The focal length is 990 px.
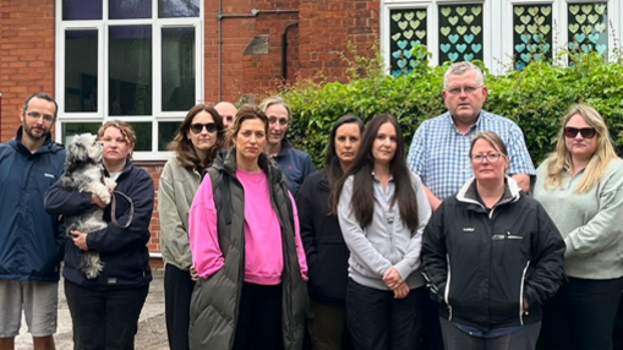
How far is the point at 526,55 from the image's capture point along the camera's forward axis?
36.9 feet

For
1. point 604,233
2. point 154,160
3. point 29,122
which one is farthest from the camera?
point 154,160

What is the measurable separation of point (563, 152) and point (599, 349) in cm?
112

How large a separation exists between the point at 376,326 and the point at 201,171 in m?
1.39

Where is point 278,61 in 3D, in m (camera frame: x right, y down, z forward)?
(-0.43, -1.50, 13.23)

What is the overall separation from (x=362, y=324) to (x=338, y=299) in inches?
12.3

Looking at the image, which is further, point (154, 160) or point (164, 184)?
point (154, 160)

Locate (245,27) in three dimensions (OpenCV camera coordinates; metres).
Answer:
(-0.92, -2.08, 14.13)

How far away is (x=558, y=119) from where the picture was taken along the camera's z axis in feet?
20.0

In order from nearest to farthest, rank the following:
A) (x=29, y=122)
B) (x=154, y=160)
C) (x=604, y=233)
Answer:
(x=604, y=233) < (x=29, y=122) < (x=154, y=160)

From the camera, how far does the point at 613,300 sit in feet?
17.5

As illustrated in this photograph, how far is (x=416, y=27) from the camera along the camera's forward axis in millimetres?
11599

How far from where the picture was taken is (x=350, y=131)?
18.7ft

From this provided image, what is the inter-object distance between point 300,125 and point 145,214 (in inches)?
55.2

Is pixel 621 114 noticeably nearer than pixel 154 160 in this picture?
Yes

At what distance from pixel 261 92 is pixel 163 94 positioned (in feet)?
5.74

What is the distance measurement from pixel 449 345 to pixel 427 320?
21.3 inches

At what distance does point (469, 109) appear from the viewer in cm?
567

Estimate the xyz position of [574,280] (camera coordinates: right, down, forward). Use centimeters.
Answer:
(145, 58, 536)

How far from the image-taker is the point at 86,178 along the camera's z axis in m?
5.94

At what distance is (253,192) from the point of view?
556cm

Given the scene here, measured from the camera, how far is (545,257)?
5054 mm
